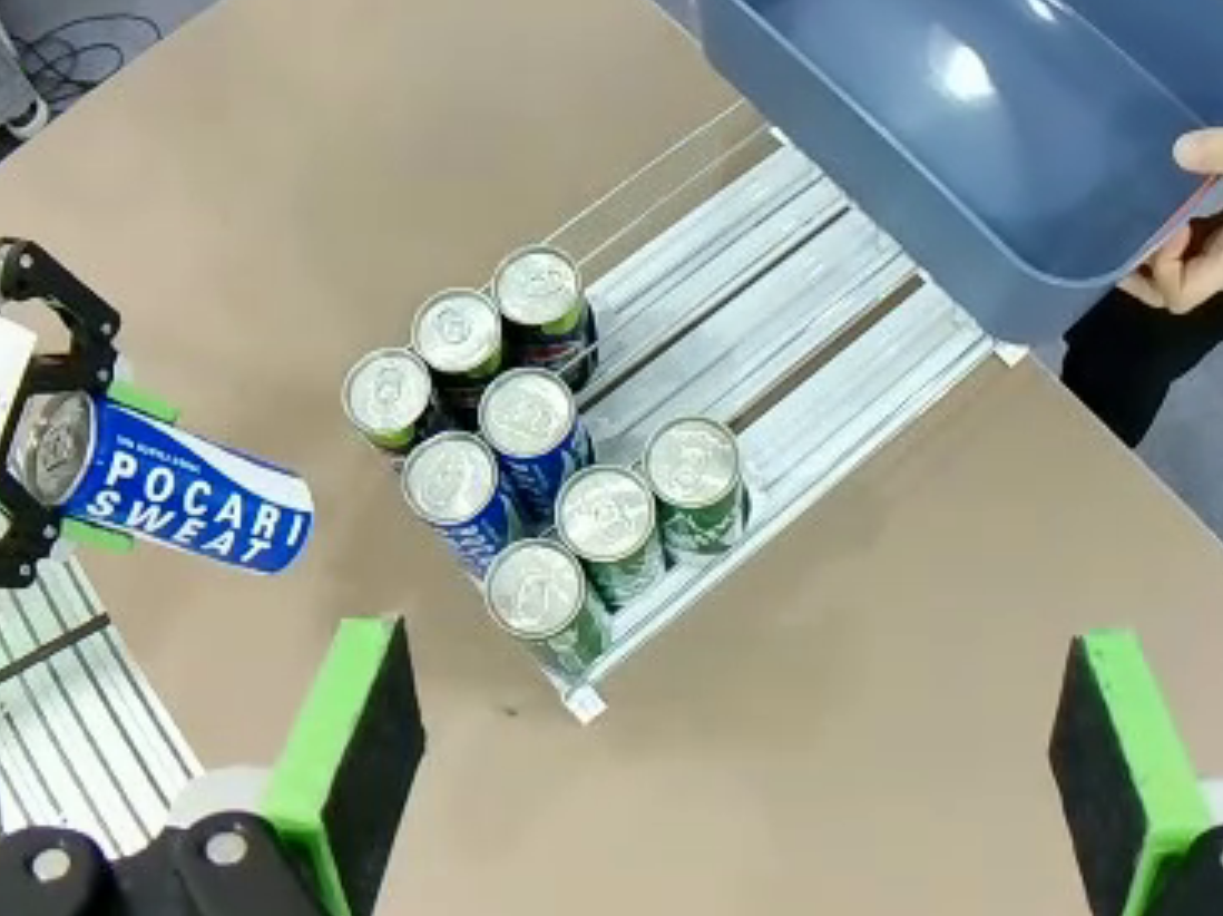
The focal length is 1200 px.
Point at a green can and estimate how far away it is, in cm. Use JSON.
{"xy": [539, 603], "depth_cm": 59.1}
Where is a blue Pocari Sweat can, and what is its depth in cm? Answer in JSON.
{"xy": [101, 463], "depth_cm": 42.8}
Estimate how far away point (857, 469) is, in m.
0.761
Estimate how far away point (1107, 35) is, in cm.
63.4
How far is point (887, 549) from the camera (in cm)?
73.9
